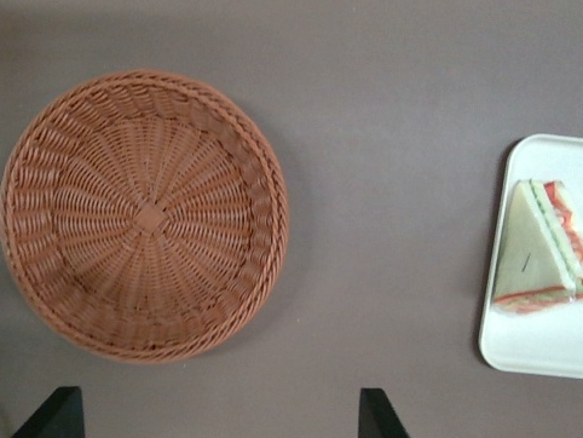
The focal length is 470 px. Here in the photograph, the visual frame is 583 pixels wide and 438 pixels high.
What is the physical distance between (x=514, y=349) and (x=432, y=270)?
0.133 meters

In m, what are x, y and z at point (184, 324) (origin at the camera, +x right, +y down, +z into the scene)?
(-0.116, 0.115, 0.496)

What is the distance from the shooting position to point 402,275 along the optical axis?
21.18 inches

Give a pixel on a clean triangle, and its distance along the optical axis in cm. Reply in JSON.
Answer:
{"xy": [542, 252], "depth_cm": 47.5}

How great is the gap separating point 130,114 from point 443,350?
1.433 feet

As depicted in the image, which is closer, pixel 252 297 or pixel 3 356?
pixel 252 297

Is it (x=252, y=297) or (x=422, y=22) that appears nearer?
(x=252, y=297)

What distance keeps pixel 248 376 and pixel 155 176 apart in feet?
0.821

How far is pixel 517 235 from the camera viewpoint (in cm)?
51.5

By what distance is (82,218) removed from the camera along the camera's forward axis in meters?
0.498

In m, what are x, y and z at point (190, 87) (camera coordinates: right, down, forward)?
(-0.098, -0.127, 0.456)

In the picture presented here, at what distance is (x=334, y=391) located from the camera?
538 mm

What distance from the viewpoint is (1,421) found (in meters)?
0.514

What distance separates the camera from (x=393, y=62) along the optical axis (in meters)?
0.527

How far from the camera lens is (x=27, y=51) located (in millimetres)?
500

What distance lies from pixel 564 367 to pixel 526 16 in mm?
395

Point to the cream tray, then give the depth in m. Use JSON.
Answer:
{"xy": [560, 353], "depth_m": 0.551}

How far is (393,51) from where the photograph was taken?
0.527 m
